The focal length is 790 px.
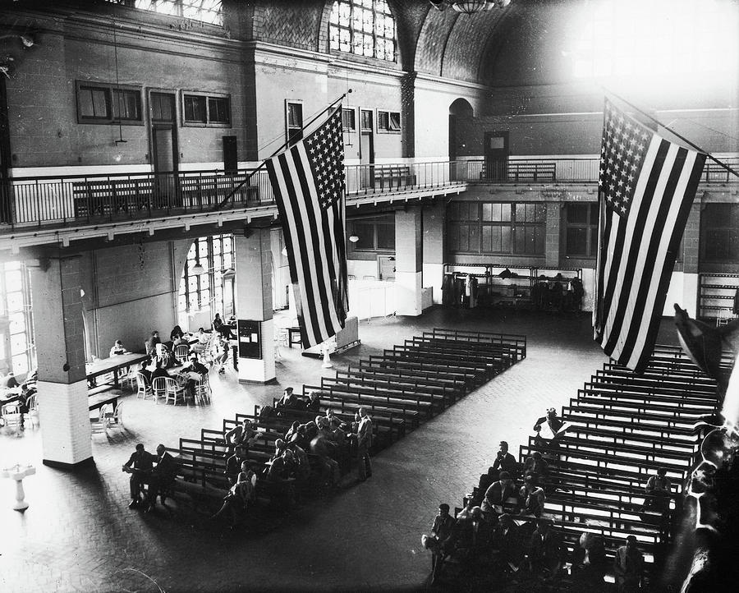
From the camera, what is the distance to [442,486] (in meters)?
15.9

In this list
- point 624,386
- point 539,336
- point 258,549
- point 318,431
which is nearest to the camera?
point 258,549

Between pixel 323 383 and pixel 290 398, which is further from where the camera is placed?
pixel 323 383

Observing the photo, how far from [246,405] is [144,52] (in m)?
9.72

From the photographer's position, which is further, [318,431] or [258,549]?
[318,431]

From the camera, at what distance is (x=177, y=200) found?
63.5ft

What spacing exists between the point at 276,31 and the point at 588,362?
1453 cm

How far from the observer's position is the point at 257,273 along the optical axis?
23047mm

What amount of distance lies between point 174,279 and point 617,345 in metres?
19.1

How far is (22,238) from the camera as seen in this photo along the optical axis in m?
14.4

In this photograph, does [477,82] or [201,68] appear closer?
[201,68]

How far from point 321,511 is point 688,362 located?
1304 cm

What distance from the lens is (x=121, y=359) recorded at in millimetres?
23562

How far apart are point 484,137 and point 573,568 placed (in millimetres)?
30911

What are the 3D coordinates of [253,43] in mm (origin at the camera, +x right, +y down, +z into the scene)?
(-3437, -7492, 23484)

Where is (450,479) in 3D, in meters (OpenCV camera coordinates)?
(1.65, 3.74, 16.23)

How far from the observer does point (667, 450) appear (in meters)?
15.6

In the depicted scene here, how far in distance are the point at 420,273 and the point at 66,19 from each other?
2032 cm

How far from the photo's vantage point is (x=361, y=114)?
30594 mm

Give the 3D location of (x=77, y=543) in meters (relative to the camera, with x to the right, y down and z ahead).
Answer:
(-4.96, 4.19, 13.49)

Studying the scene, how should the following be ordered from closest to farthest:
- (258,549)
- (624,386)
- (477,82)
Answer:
(258,549)
(624,386)
(477,82)

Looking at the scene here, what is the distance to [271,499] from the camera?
14570mm

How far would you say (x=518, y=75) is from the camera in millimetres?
40219
